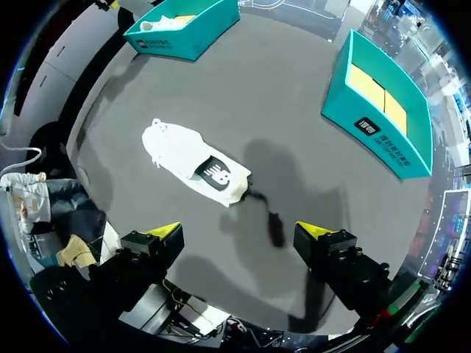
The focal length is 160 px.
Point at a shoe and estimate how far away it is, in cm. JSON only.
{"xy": [195, 162], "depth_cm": 26.1}
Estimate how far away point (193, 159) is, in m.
0.261
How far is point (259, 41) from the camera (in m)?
0.386
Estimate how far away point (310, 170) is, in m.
0.334
